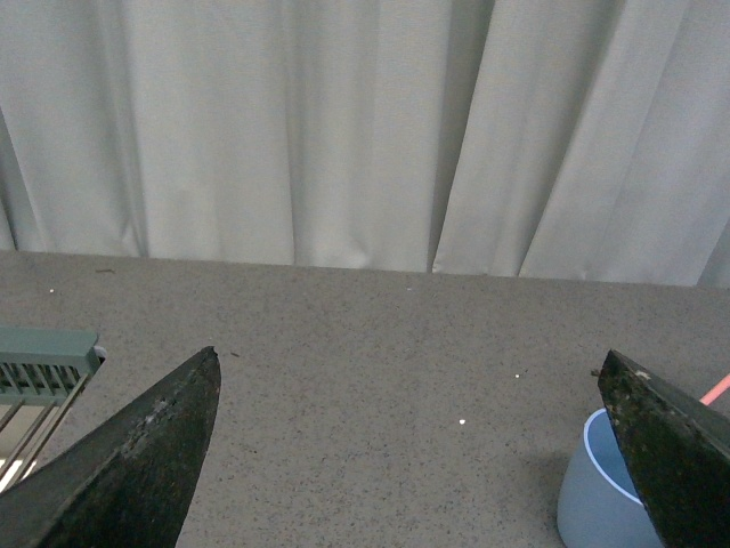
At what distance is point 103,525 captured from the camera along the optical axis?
63mm

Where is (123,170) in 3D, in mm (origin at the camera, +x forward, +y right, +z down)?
(593, -316, -144)

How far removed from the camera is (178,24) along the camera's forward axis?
19.12 inches

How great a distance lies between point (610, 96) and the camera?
51.3 centimetres

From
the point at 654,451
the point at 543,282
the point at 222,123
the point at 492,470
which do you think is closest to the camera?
the point at 654,451

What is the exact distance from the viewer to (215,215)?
612 millimetres

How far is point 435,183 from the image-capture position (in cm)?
59.2

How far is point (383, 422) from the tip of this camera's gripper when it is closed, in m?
0.347

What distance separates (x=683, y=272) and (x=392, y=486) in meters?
0.550

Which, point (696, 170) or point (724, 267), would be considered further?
point (724, 267)

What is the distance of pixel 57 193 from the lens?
0.590 metres

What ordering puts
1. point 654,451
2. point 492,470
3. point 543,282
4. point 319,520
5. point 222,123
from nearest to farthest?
1. point 654,451
2. point 319,520
3. point 492,470
4. point 222,123
5. point 543,282

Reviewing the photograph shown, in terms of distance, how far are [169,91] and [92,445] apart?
0.547 meters

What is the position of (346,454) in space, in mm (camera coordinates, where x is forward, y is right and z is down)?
(397, -16, 152)

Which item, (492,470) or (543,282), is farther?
(543,282)

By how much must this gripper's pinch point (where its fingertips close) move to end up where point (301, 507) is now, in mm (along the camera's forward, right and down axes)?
(255, -59, 157)

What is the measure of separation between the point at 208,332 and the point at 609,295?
540 millimetres

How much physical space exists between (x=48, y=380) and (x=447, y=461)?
0.406 m

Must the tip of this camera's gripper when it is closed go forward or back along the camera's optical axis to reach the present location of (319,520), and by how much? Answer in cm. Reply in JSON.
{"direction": "forward", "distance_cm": 24.8}

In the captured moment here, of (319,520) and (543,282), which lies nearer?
(319,520)

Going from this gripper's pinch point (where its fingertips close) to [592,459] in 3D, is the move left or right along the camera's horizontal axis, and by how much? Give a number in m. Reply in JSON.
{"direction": "right", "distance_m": 0.136}

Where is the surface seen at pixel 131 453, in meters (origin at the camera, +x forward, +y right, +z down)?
(0.068, -0.035, 0.026)

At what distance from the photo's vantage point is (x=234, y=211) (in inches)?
23.94

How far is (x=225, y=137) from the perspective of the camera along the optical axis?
1.807ft

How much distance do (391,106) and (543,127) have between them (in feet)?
0.622

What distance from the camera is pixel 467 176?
0.569 meters

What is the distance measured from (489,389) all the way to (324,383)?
172mm
